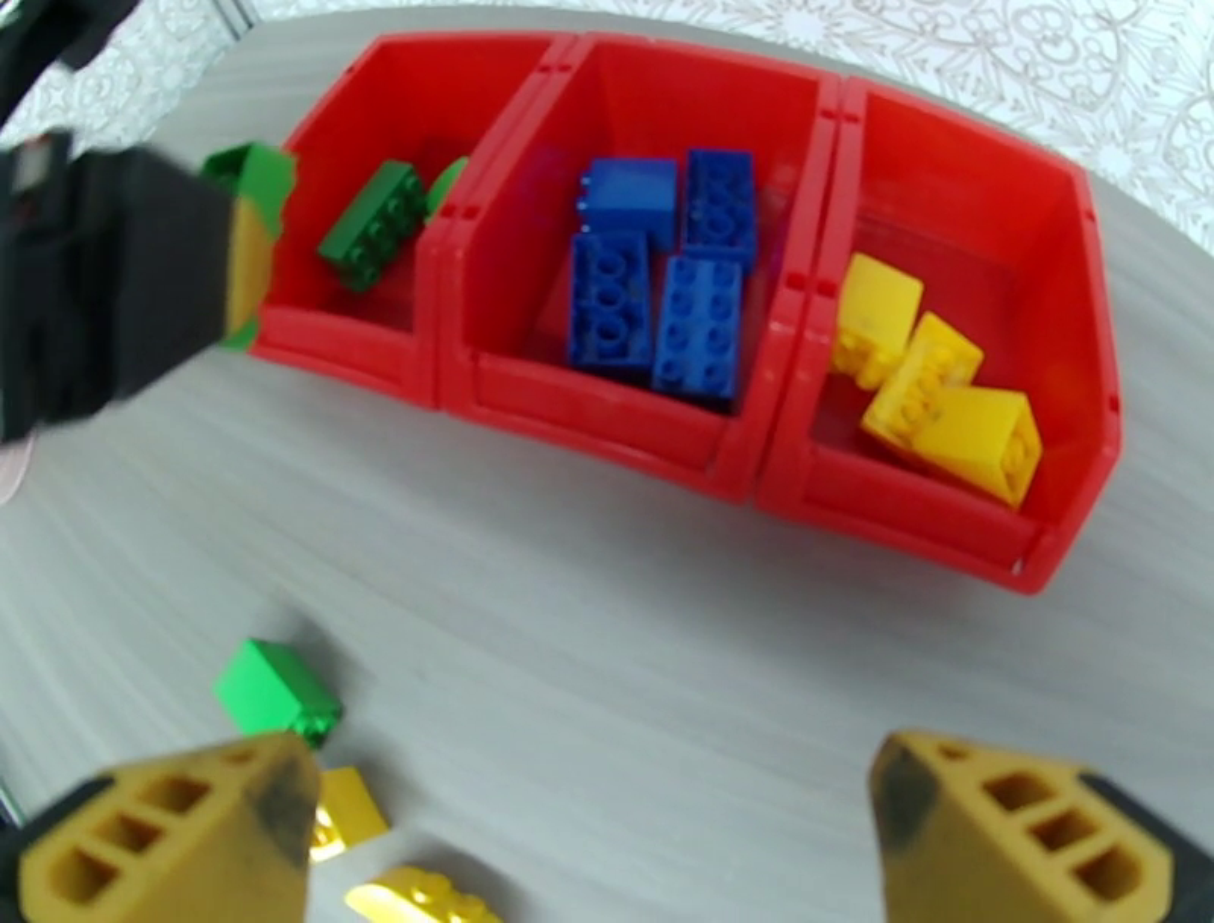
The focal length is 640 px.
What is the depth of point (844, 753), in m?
0.206
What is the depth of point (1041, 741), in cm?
19.2
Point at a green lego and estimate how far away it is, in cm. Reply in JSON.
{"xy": [267, 686], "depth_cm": 21.0}
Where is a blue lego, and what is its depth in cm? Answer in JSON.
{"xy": [718, 219], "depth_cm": 25.7}
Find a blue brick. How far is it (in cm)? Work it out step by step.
Position in the image: (701, 293)
Endpoints: (658, 324), (740, 332)
Span in the image = sqrt((740 - 658)**2 + (332 - 324)**2) = 82 px
True span ~ 3.2 cm
Depth = focal length * true span / span in the image = 640 * 3.2 / 82 = 25.0 cm
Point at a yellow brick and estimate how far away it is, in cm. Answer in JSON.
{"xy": [879, 302], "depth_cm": 22.5}
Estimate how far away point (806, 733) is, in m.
0.211
